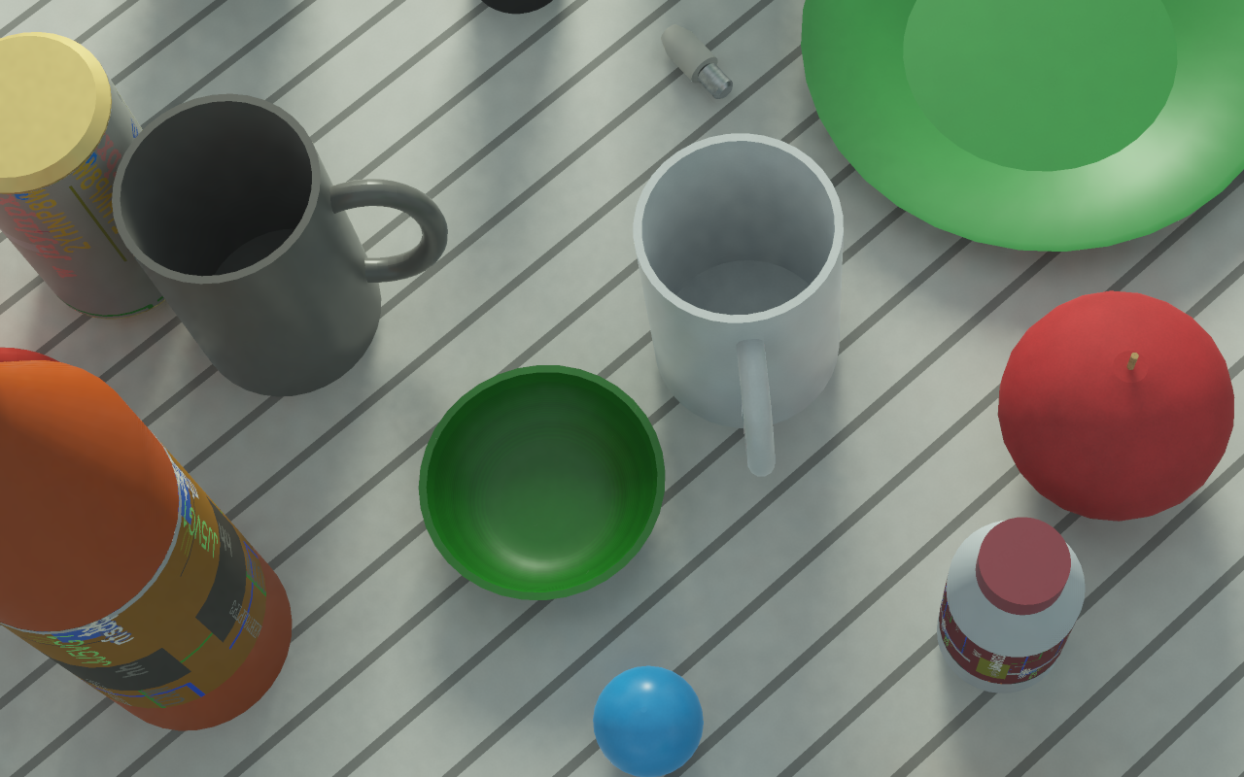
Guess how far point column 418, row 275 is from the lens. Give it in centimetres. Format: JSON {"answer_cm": 82.4}
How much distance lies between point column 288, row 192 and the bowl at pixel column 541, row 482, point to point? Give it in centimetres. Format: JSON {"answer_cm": 15.3}
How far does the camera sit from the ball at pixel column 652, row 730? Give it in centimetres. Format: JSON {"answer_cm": 70.9}
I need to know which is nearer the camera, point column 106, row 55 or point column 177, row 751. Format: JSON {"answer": "point column 177, row 751"}
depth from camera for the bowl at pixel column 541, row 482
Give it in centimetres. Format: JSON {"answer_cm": 78.3}
